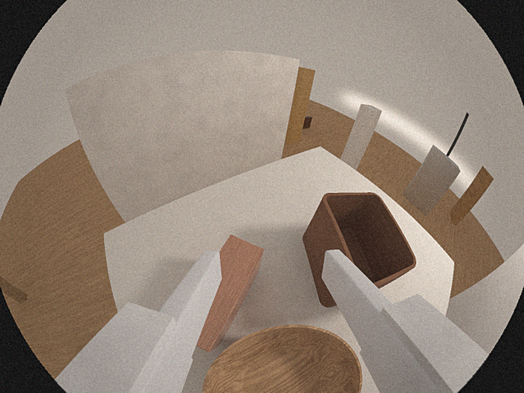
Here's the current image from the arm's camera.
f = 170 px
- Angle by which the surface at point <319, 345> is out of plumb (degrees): 40
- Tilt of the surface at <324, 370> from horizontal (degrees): 37
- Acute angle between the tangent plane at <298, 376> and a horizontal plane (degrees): 0
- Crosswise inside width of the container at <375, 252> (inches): 4.7
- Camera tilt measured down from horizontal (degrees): 45
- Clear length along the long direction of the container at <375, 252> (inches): 5.7
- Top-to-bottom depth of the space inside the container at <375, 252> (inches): 4.1
